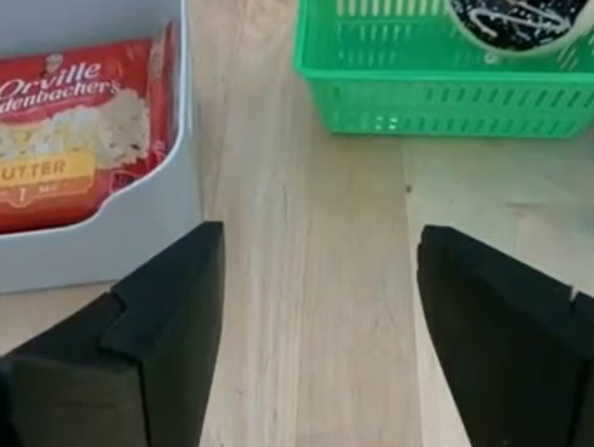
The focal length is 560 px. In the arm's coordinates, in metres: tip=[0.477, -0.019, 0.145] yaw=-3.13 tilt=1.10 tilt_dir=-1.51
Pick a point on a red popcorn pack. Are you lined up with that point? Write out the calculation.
Red popcorn pack: at (21, 134)
Going straight down, the gripper lands at: (327, 439)
Error right in the image ≈ -0.128 m
Error up in the image ≈ 0.113 m
Image right, in the arm's axes = (cos(yaw), sin(yaw)) = (cos(-3.13), sin(-3.13)) = (-1.000, -0.012)
Image up, in the arm's axes = (-sin(yaw), cos(yaw)) = (0.012, -1.000)
Move = error right · image right + error up · image up = -0.128 · (-1.000, -0.012) + 0.113 · (0.012, -1.000) = (0.129, -0.111) m
Target = tip + move = (0.477, -0.019) + (0.129, -0.111) = (0.606, -0.130) m
Distance to move = √(0.129² + (-0.111)²) = 0.170 m
Lined up (within 0.02 m)? 0.170 ≥ 0.02, so no
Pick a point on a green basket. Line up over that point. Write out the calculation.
Green basket: at (403, 80)
Going straight down, the gripper lands at: (327, 439)
Error right in the image ≈ 0.043 m
Error up in the image ≈ 0.127 m
Image right, in the arm's axes = (cos(yaw), sin(yaw)) = (cos(-3.13), sin(-3.13)) = (-1.000, -0.012)
Image up, in the arm's axes = (-sin(yaw), cos(yaw)) = (0.012, -1.000)
Move = error right · image right + error up · image up = 0.043 · (-1.000, -0.012) + 0.127 · (0.012, -1.000) = (-0.041, -0.128) m
Target = tip + move = (0.477, -0.019) + (-0.041, -0.128) = (0.436, -0.147) m
Distance to move = √((-0.041)² + (-0.128)²) = 0.134 m
Already lined up (within 0.02 m)? 0.134 ≥ 0.02, so no
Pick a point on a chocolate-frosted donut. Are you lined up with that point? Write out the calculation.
Chocolate-frosted donut: at (514, 25)
Going straight down, the gripper lands at: (327, 439)
Error right in the image ≈ 0.100 m
Error up in the image ≈ 0.158 m
Image right, in the arm's axes = (cos(yaw), sin(yaw)) = (cos(-3.13), sin(-3.13)) = (-1.000, -0.012)
Image up, in the arm's axes = (-sin(yaw), cos(yaw)) = (0.012, -1.000)
Move = error right · image right + error up · image up = 0.100 · (-1.000, -0.012) + 0.158 · (0.012, -1.000) = (-0.098, -0.159) m
Target = tip + move = (0.477, -0.019) + (-0.098, -0.159) = (0.379, -0.178) m
Distance to move = √((-0.098)² + (-0.159)²) = 0.187 m
Lined up (within 0.02 m)? 0.187 ≥ 0.02, so no
